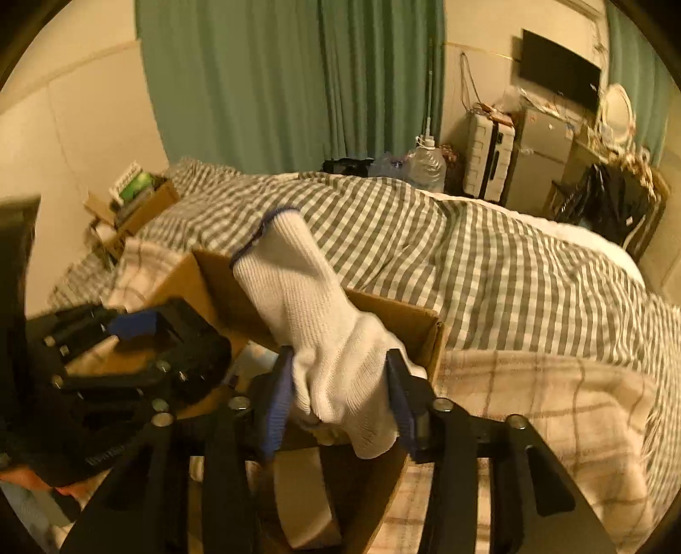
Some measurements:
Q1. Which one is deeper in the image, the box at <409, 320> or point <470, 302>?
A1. Point <470, 302>

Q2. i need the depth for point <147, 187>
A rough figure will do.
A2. Around 39 cm

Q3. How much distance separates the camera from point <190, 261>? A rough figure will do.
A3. Around 21 cm

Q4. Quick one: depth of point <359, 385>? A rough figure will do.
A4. Around 10 cm

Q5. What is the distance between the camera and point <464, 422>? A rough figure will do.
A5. Around 6 cm

